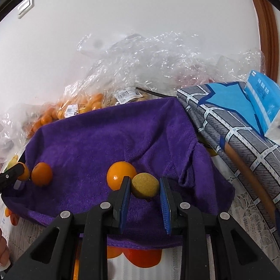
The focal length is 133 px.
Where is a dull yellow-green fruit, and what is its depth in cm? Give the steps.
Position in the image: (145, 185)
Edge pixels: (131, 186), (160, 186)
Span in the image = 160 - 131 = 29 px
Real span ≈ 2.4 cm
Distance from the camera = focal length * real span / span in the image = 133 * 2.4 / 29 = 11.0 cm
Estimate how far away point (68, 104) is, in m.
0.316
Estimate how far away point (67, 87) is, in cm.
33.6
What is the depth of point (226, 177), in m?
0.135
